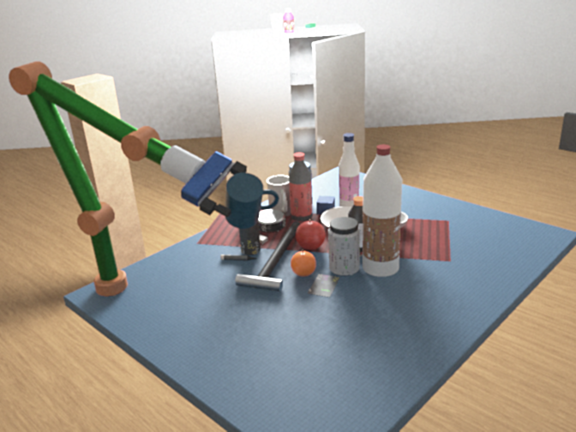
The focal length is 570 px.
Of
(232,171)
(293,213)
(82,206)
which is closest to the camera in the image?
(232,171)

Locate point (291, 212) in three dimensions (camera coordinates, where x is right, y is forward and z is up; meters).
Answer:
(0.009, 1.652, 0.011)

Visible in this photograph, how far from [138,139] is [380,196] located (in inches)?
21.00

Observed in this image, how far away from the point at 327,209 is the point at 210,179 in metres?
0.59

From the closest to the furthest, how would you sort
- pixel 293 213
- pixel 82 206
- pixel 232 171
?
pixel 232 171 < pixel 82 206 < pixel 293 213

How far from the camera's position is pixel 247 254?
1471 mm

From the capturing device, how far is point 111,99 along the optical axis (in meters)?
2.53

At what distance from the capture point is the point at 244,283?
133.0 centimetres

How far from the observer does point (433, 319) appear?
119.6cm

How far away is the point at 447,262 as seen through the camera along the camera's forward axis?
4.577 ft

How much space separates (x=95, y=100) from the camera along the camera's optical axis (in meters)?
2.48

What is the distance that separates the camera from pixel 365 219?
131.6 cm

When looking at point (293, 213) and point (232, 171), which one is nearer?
point (232, 171)

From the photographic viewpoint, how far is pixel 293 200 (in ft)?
5.31

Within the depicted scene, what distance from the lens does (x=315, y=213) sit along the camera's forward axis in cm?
168.4

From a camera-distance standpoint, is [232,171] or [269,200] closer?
[232,171]

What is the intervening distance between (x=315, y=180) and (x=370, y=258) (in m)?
0.61

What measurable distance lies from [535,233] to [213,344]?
90.5cm

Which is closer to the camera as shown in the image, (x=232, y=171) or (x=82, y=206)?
(x=232, y=171)

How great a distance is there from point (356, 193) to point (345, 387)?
730mm

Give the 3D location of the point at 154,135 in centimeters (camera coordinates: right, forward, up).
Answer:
(-27.8, 118.3, 16.9)

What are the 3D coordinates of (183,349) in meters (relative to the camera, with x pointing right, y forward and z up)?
(-0.212, 1.150, -0.271)

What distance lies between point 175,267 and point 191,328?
0.878 feet
